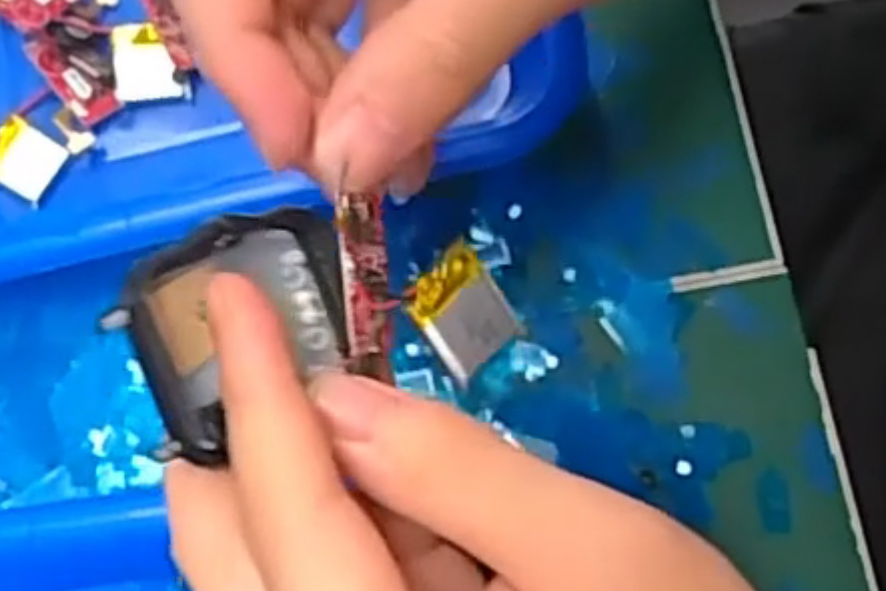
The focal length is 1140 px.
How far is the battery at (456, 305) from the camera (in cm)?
21.8
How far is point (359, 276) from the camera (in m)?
0.203
